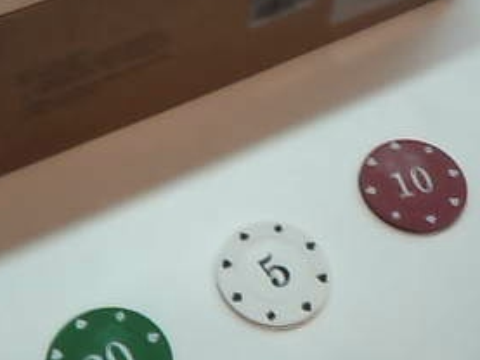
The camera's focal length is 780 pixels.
To pick up the white chip, how wide is it across?

3.7 centimeters.

Depth reading at the white chip?

26.0 centimeters.

